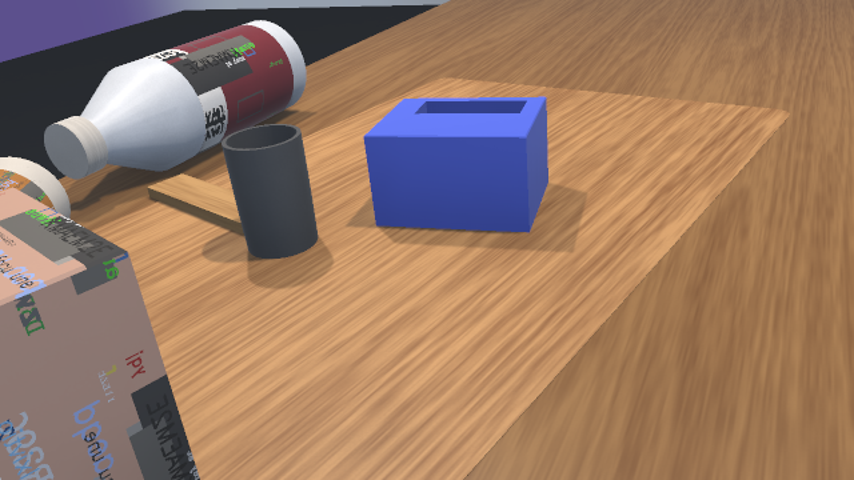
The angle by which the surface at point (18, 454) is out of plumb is 0°.
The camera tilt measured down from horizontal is 27°.
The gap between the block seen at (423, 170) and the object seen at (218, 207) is 51 mm.
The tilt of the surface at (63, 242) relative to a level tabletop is 0°.
